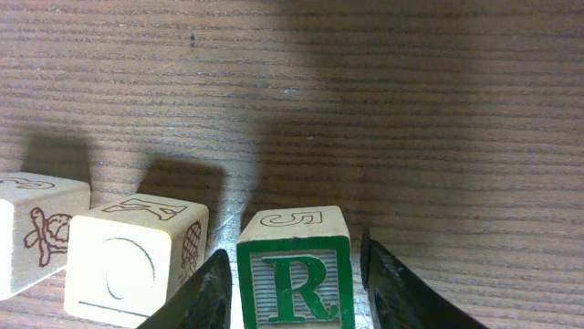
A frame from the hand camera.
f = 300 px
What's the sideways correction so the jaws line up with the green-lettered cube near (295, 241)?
Right: 0.2 cm

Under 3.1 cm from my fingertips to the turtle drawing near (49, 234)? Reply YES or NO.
NO

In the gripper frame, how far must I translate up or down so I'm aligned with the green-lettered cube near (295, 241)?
Up: 2.1 cm

